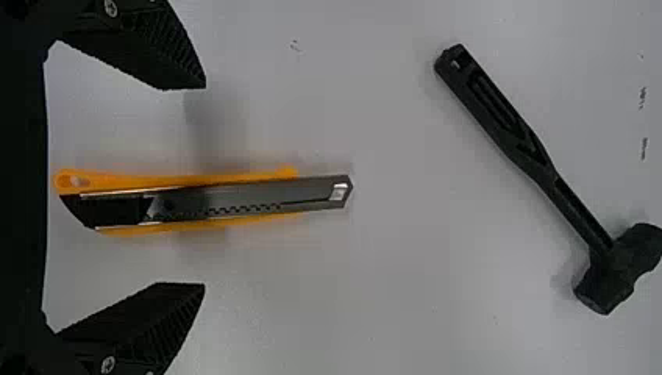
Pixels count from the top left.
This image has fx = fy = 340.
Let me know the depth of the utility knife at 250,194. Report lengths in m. 0.185 m.
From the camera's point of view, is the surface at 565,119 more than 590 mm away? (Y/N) N.
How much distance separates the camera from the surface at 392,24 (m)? 0.211 m.
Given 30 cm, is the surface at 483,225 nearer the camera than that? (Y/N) Y.
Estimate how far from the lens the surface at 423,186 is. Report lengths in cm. 22.0 cm.
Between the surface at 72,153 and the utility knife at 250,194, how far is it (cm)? 10.0 cm.
